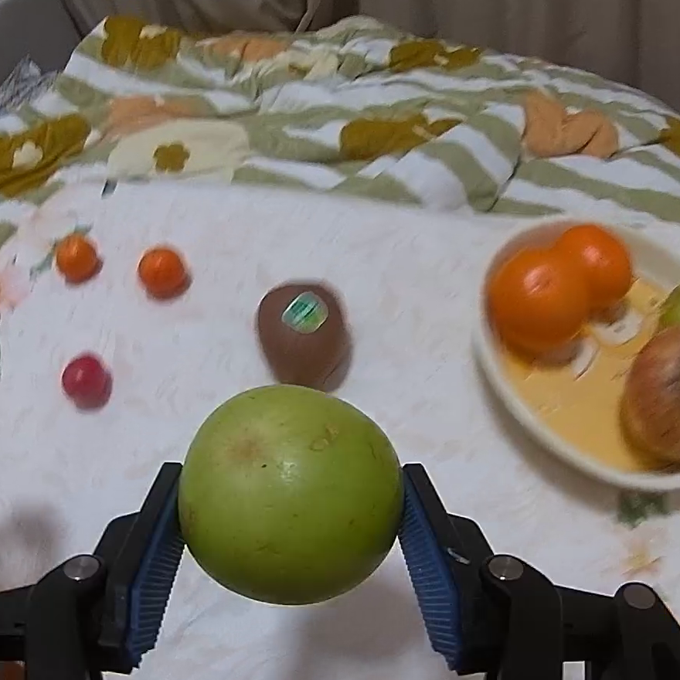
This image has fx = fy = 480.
Does a 2 cm opening suffice to grasp the green fruit at <290, 497> across its width?
Nope.
What's the distance to the small red fruit at <84, 382> from the camera position? A rough figure will do.
Close to 28 cm.
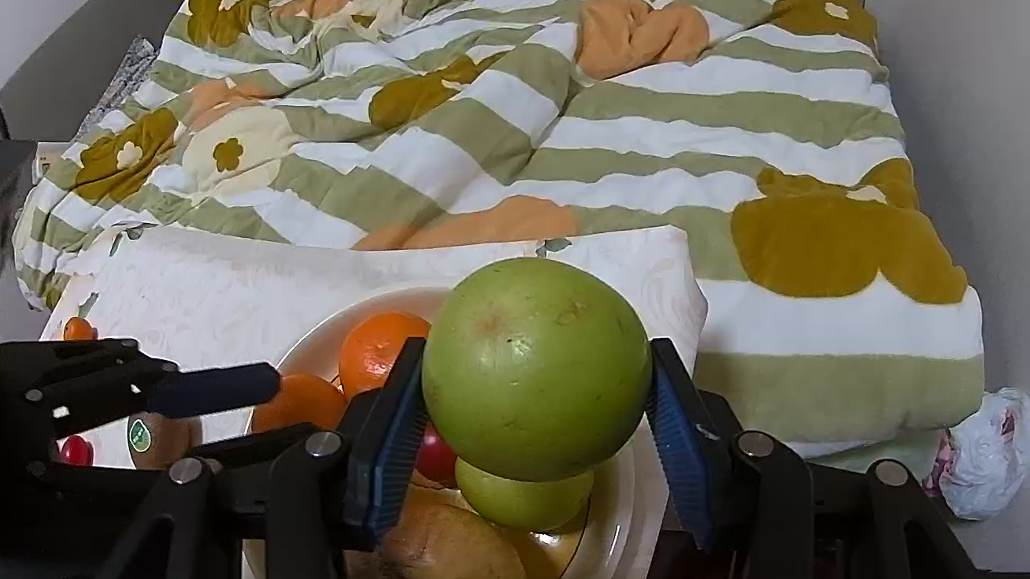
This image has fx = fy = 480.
What's the distance to the small red tomato at <435, 461> from the camera position? A rough figure will do.
Close to 20 cm.
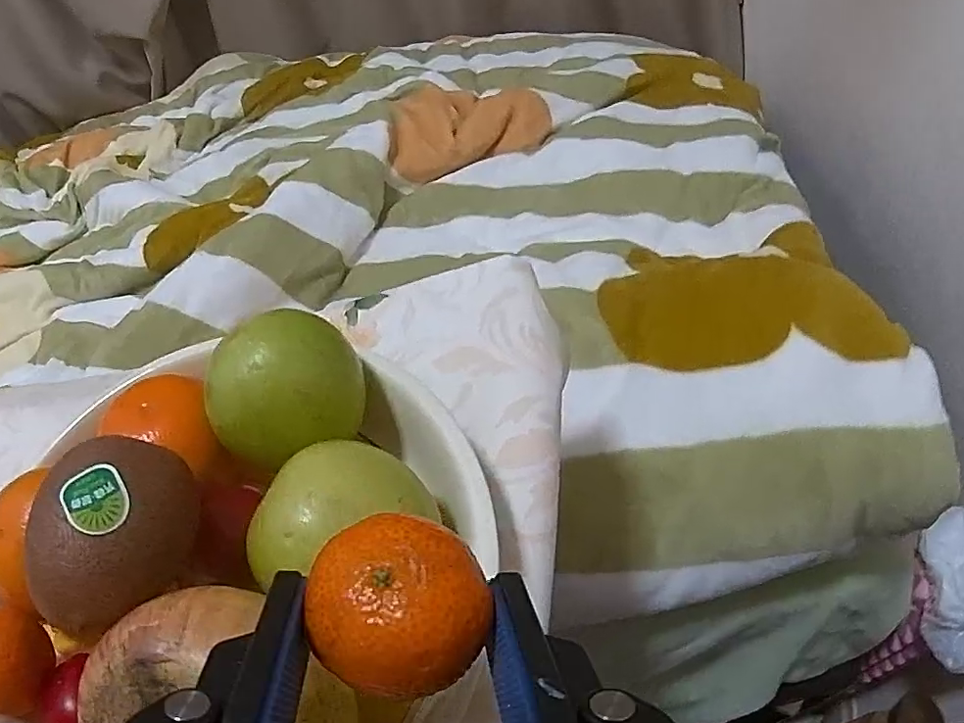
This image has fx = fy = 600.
What's the distance to the small orange at <394, 592> from the camera position? A rough figure will do.
Close to 10 cm.
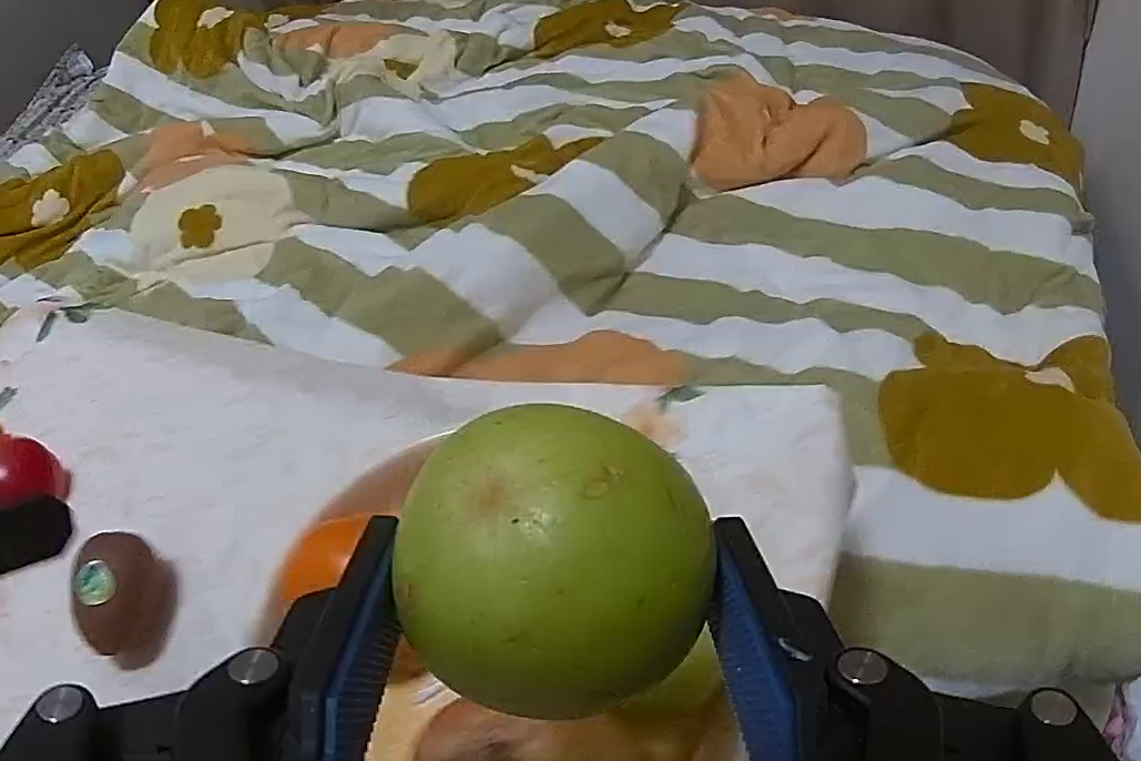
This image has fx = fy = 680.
What's the distance to the small red tomato at <10, 469> from the camera position? A rough figure will do.
Close to 14 cm.
